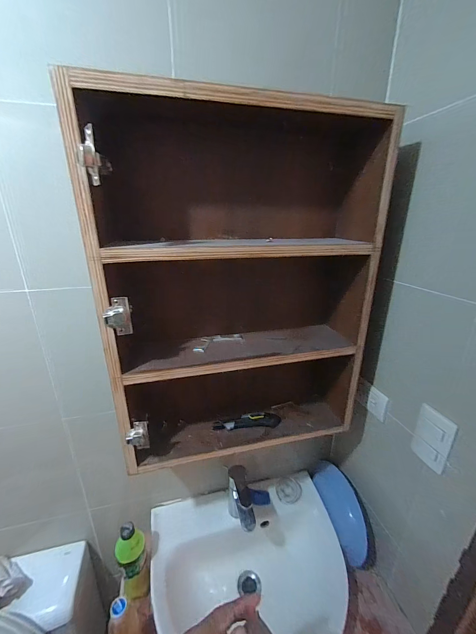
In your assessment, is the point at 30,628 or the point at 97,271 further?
the point at 30,628

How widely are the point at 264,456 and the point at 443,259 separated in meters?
0.756

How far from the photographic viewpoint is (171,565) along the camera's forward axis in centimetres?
66.1

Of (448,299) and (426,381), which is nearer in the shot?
(448,299)

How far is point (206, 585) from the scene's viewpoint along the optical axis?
70.4 cm

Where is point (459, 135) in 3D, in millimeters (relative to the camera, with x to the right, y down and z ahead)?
(358, -293, 434)

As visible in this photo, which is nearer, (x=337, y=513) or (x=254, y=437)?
(x=254, y=437)

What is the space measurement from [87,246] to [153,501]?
77.9 centimetres

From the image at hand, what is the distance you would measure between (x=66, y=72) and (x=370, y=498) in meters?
1.014

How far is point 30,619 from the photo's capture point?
23.78 inches

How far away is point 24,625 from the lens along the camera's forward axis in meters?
0.592

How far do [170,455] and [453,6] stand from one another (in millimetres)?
939

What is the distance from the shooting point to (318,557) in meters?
0.701

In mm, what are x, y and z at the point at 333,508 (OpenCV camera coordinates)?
(261, 526, 739)

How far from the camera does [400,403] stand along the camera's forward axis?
59.2 centimetres

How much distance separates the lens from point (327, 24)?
49.0 centimetres

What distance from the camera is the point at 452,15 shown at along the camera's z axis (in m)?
0.438

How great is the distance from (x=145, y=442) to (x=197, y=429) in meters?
0.140

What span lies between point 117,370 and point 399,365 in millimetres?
575

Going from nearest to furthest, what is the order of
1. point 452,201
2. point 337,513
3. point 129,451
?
1. point 452,201
2. point 129,451
3. point 337,513

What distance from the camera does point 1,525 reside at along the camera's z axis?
2.323 ft

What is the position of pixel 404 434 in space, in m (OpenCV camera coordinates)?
(0.356, 0.253, 0.579)

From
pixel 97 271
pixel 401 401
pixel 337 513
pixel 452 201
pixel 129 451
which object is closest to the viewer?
pixel 97 271
